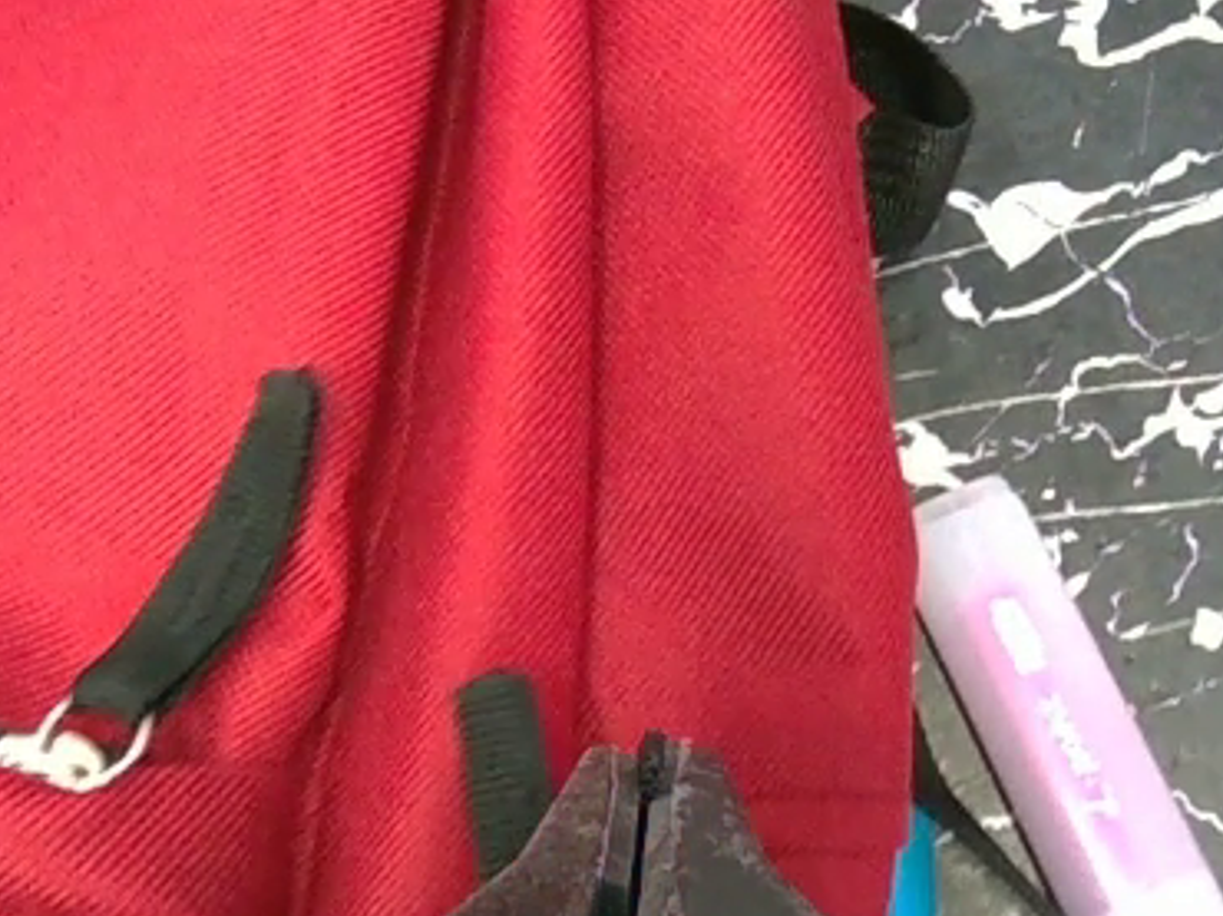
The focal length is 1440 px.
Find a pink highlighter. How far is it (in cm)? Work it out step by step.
Location: (1069, 758)
Edges: (1002, 789), (1135, 722)
Apparent span = √((1135 - 1002)² + (789 - 722)²) = 149 px
Real span ≈ 2.4 cm
Depth = focal length · real span / apparent span = 1440 · 2.4 / 149 = 23.2 cm
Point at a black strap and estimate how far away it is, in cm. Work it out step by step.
Location: (923, 117)
Edges: (901, 24), (928, 230)
Apparent span = √((928 - 901)² + (230 - 24)²) = 208 px
Real span ≈ 3.6 cm
Depth = focal length · real span / apparent span = 1440 · 3.6 / 208 = 24.9 cm
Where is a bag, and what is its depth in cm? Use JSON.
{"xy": [107, 315], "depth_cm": 17.4}
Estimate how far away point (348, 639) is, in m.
0.178
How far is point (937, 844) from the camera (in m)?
0.241
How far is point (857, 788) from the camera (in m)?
0.179
